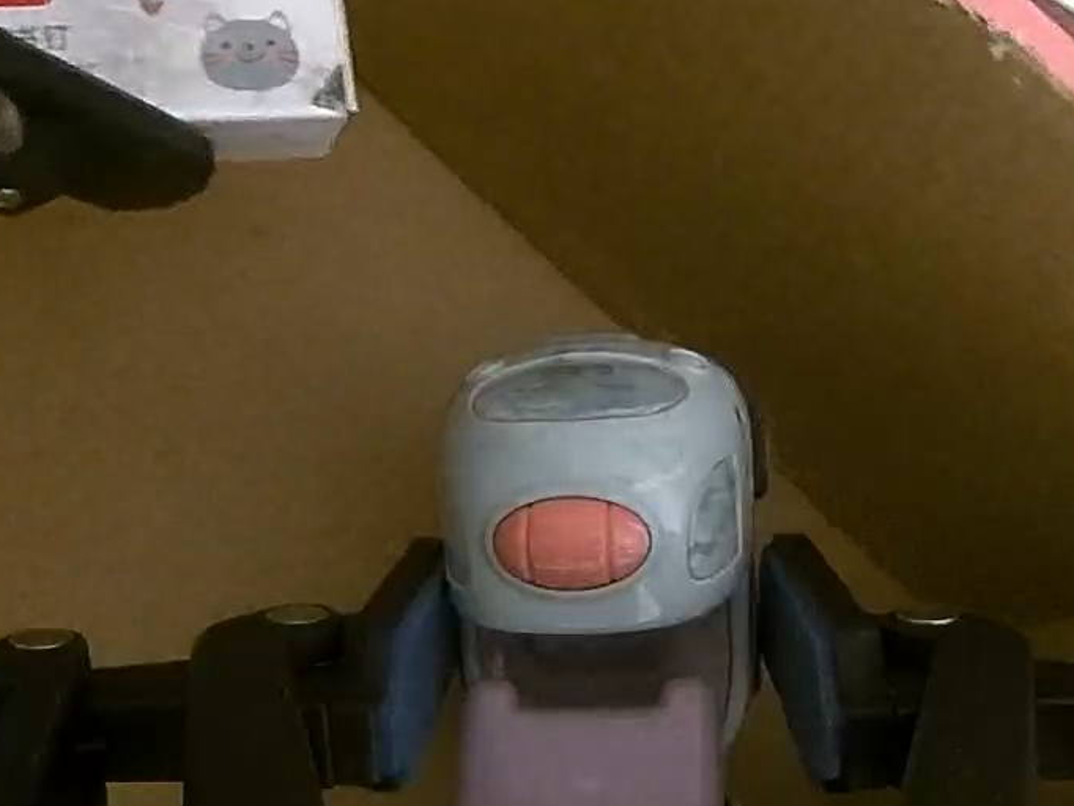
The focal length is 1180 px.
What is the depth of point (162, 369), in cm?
19.4
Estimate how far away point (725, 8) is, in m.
0.151
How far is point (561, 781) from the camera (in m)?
0.113
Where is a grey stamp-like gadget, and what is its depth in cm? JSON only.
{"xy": [600, 515], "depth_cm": 11.8}
